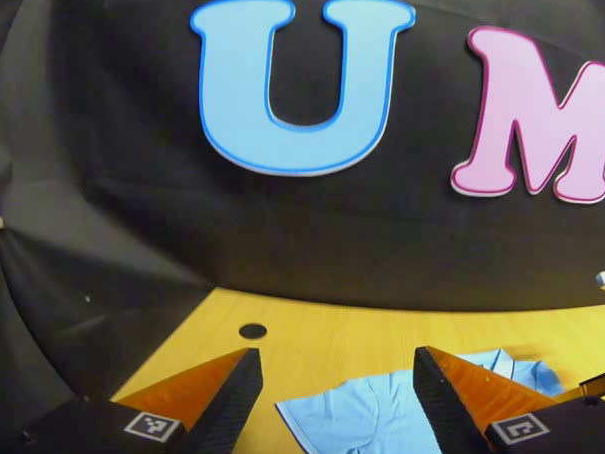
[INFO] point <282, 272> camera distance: 0.620m
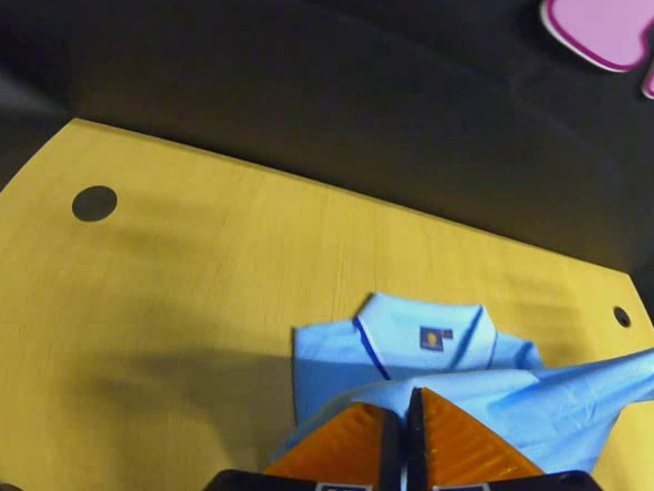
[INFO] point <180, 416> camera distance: 0.240m
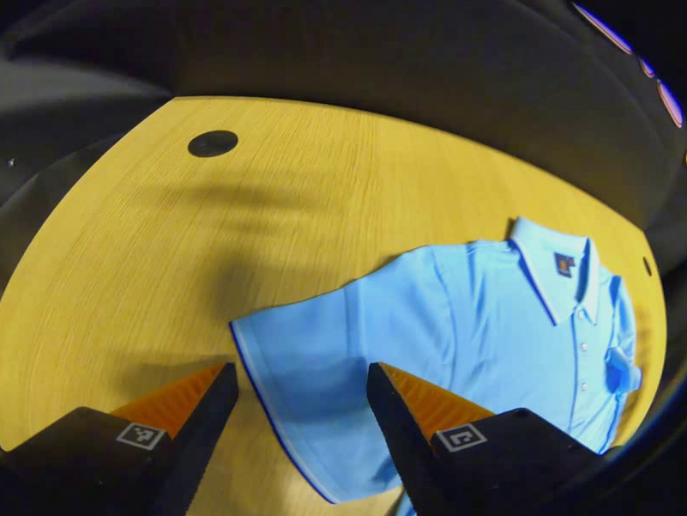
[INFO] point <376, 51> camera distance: 0.201m
